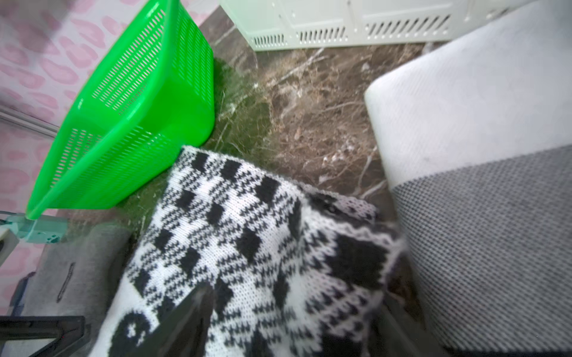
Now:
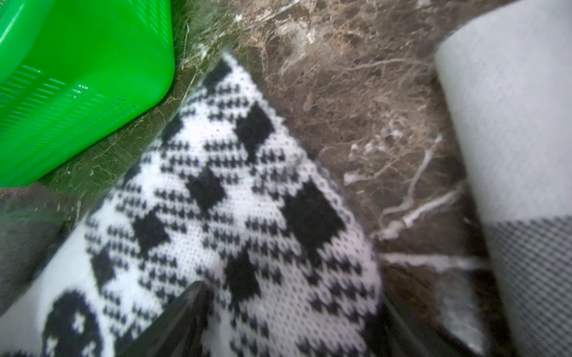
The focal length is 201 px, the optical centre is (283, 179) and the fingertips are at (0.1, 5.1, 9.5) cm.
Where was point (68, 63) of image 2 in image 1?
[157, 121]
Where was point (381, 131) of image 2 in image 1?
[341, 147]
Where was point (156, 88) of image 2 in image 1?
[203, 134]
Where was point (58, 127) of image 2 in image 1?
[138, 164]
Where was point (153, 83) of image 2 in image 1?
[201, 130]
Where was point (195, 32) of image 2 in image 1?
[228, 96]
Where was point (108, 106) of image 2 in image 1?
[172, 147]
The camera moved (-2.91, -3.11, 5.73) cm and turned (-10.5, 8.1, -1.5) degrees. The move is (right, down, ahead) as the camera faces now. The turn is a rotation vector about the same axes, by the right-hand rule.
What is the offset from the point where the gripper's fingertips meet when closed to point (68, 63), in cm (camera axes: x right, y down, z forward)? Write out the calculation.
In image 1: (157, 121)
Lens distortion: small
Without the rotation = (157, 121) rotated by (10.5, -8.1, 1.5) degrees = (103, 64)
Disparity in x = 103 - 68 = 35 px
Pixels from centre = 103 - 283 = -180 px
Depth = (focal length * move right - pixels from centre * move ahead) / disparity = (201 * (-2.91) - (-180) * 5.73) / 35 = (-584.91 - (-1031.4)) / 35 = 446.49 / 35 = 12.8 cm
Right of the camera ≈ -13.8 cm
Down from the camera ≈ -7.0 cm
From the fingertips = (right, down, depth) - fingertips = (-13.8, -7.0, 12.8) - (0.1, 5.1, 9.5) = (-13.9, -12.1, 3.3) cm
If I closed now, would that point be between the fingertips? no
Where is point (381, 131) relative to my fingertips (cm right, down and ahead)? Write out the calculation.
In image 1: (341, 147)
Lens distortion: small
Without the rotation = (341, 147) rotated by (10.5, -8.1, 1.5) degrees = (314, 110)
Disparity in x = 314 - 381 = -67 px
Pixels from centre = 314 - 283 = 31 px
Depth = (focal length * move right - pixels from centre * move ahead) / disparity = (201 * (-2.91) - 31 * 5.73) / (-67) = (-584.91 - 177.63) / (-67) = -762.54 / (-67) = 11.4 cm
Right of the camera ≈ 5.6 cm
Down from the camera ≈ -2.5 cm
From the fingertips = (right, down, depth) - fingertips = (5.6, -2.5, 11.4) - (0.1, 5.1, 9.5) = (5.5, -7.6, 1.9) cm
If I closed now, would that point be between the fingertips? no
